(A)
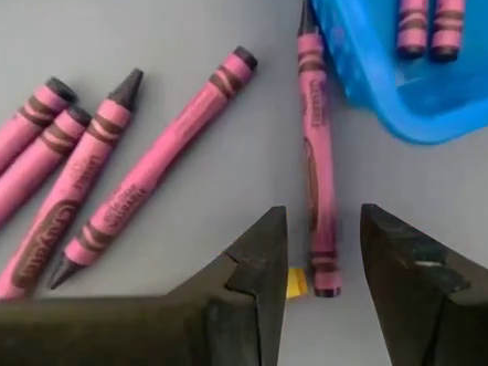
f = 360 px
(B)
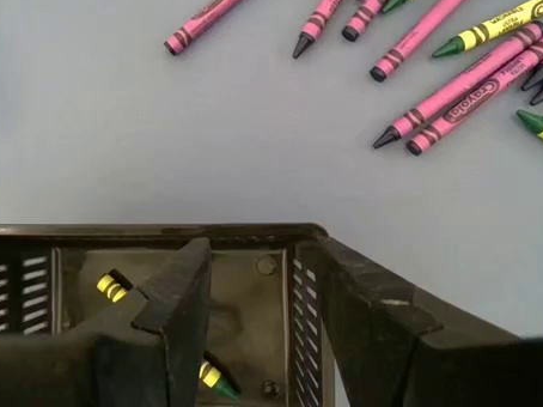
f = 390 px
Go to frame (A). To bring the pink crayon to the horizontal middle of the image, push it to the right.
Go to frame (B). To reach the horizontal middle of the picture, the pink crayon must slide left.
